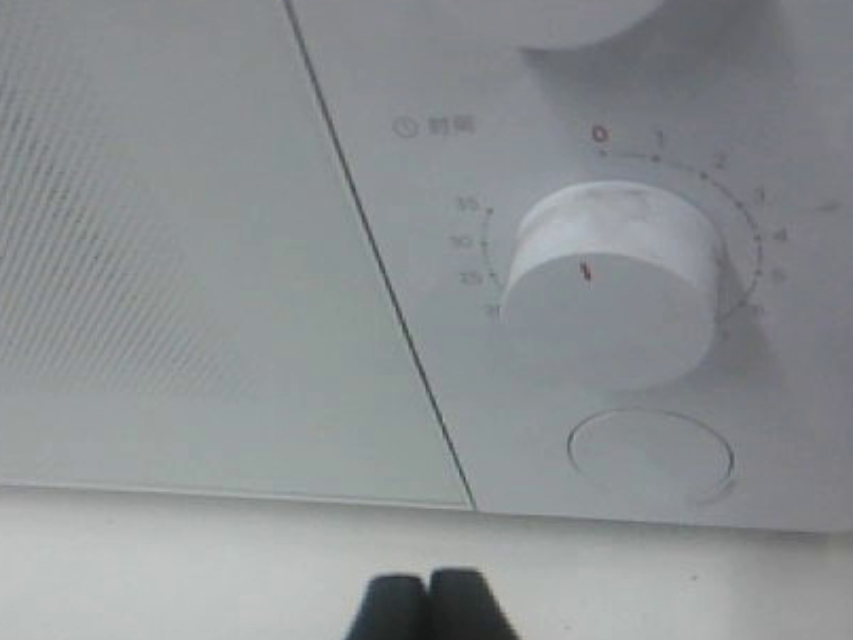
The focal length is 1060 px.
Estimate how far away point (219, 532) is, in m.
0.306
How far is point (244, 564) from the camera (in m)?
0.297
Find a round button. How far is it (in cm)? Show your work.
Position in the image: (650, 456)
Endpoints: (570, 457), (731, 457)
Span in pixels = 731 - 570 = 161 px
Actual span ≈ 3.5 cm
Distance from the camera = focal length × actual span / span in pixels = 1060 × 3.5 / 161 = 23.0 cm
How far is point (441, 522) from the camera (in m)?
0.292
